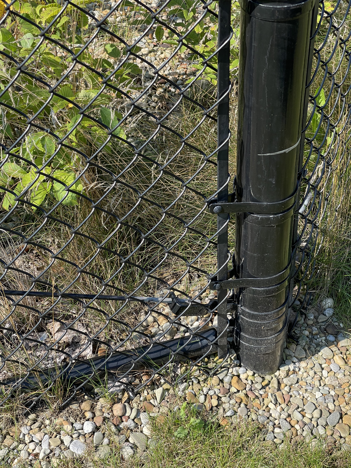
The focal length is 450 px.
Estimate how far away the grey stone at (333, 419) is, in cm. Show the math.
Opposite edges: (333, 411), (333, 426)
Real size ~ 6.5 cm
Size in the image = 426 - 411 = 15 px
Depth = focal length * real size / size in the image = 450 * 6.5 / 15 = 195.0 cm
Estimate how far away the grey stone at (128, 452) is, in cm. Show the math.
Opposite edges: (126, 444), (126, 459)
Real size ~ 6.6 cm
Size in the image = 459 - 444 = 15 px
Depth = focal length * real size / size in the image = 450 * 6.6 / 15 = 198.0 cm
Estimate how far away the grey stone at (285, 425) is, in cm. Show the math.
Opposite edges: (280, 418), (287, 431)
Real size ~ 6.6 cm
Size in the image = sqrt((287 - 280)**2 + (431 - 418)**2) = 15 px
Depth = focal length * real size / size in the image = 450 * 6.6 / 15 = 198.0 cm
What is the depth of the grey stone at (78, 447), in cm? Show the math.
Opposite edges: (71, 442), (85, 451)
Real size ~ 7.3 cm
Size in the image = sqrt((85 - 71)**2 + (451 - 442)**2) = 17 px
Depth = focal length * real size / size in the image = 450 * 7.3 / 17 = 193.2 cm
